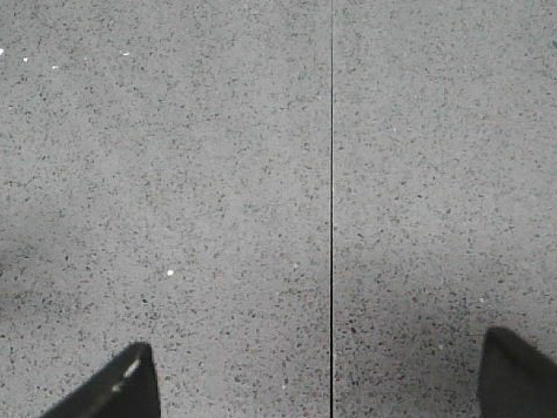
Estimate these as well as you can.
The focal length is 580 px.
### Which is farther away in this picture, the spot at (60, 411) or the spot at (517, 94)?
The spot at (517, 94)

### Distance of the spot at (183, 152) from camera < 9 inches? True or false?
False

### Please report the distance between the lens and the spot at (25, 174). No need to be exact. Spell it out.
Sixteen inches

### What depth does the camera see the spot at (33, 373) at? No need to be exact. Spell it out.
Fourteen inches

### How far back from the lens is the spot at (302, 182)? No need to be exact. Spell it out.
Sixteen inches

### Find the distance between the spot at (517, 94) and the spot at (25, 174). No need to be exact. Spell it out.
Fourteen inches

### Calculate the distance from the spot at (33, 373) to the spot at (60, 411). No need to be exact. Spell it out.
Twelve inches

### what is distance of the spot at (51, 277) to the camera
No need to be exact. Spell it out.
Fifteen inches

